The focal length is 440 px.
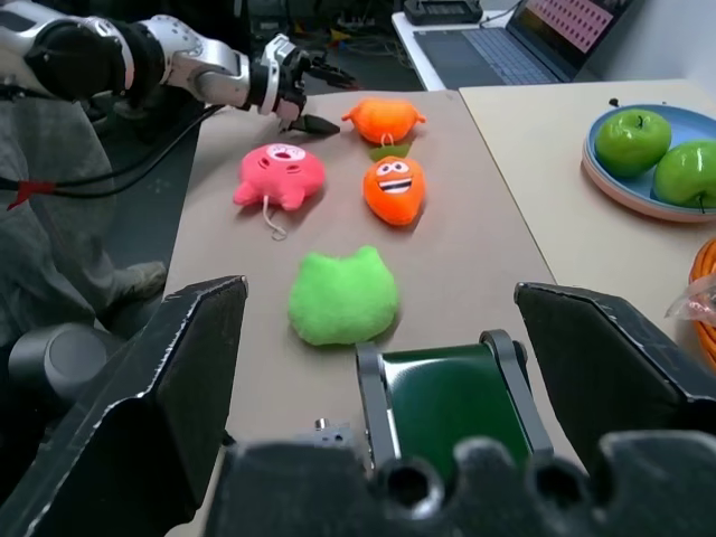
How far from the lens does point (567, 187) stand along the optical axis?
1.787ft

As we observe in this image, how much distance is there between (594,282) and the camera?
0.444 m

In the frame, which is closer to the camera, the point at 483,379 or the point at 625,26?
the point at 483,379

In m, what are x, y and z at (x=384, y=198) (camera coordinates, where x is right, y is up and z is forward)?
(0.034, 0.070, 0.469)

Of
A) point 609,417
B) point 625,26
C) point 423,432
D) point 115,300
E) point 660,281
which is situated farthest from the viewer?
point 115,300

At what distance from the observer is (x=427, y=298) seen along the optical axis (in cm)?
42.5

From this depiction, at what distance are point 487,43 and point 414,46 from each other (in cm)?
17.4

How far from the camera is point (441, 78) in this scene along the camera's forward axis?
922 mm

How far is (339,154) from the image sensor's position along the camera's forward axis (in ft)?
1.871

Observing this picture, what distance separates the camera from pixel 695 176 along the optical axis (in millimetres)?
455

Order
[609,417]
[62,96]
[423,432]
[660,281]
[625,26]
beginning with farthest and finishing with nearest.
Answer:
[625,26] > [660,281] > [62,96] > [423,432] > [609,417]

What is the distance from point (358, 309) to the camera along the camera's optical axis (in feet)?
1.209

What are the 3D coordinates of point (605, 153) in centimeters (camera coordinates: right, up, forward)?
(29.9, 13.1, 52.0)

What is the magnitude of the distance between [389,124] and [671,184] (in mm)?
319

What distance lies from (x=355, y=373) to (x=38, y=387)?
0.277 metres

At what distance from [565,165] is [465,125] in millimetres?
145

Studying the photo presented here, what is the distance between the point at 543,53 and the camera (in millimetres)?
992

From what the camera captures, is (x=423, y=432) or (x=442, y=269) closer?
(x=423, y=432)

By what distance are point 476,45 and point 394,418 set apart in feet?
3.283

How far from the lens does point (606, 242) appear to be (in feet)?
1.581

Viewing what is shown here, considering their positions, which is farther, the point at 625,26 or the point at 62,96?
the point at 625,26

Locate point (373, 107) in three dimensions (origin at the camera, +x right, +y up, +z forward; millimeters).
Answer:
(27, 200, 565)

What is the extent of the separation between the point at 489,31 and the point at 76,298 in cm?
109.7
